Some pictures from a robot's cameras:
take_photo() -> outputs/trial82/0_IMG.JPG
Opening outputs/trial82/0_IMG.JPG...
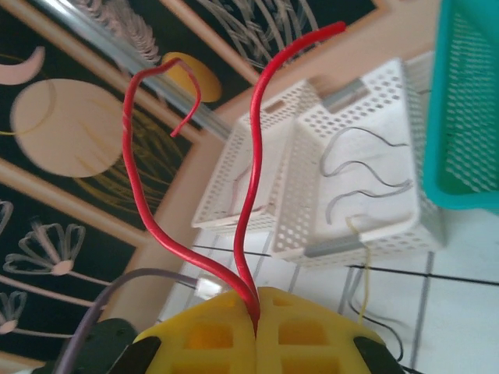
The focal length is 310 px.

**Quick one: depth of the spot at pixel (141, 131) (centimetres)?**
around 86.4cm

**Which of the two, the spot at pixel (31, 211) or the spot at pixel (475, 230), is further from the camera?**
the spot at pixel (31, 211)

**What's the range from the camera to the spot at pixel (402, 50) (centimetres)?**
around 55.7cm

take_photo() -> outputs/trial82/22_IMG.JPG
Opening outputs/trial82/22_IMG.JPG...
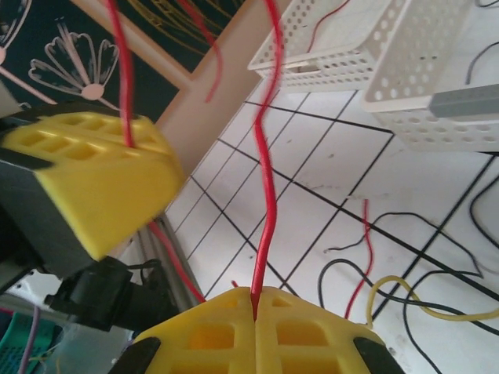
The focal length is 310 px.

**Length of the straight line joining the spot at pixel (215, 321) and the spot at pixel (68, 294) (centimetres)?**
around 37.8cm

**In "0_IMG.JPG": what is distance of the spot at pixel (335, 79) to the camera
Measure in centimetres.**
around 67.2cm

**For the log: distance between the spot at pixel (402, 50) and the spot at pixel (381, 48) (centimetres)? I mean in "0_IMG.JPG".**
around 3.8cm

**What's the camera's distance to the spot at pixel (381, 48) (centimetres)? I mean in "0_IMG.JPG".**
around 57.1cm

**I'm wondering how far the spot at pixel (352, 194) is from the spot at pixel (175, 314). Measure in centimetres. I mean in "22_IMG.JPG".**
around 30.4cm

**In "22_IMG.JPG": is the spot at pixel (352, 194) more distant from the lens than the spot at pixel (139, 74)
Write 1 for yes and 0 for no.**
0

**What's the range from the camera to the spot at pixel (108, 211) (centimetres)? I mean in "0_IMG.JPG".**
around 79.2cm

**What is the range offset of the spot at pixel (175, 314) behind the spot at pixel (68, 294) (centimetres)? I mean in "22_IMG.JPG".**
around 7.9cm

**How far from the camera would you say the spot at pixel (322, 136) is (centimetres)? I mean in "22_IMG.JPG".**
around 41.7cm

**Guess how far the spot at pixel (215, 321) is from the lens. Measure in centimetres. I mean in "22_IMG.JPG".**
around 7.0cm

